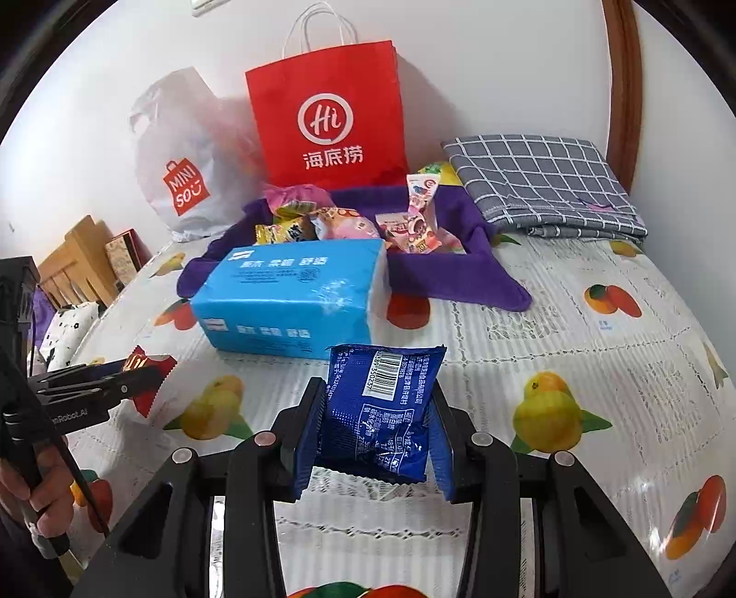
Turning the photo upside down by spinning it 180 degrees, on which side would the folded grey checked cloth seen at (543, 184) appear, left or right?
left
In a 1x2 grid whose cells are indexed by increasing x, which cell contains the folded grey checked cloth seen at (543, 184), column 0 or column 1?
column 1
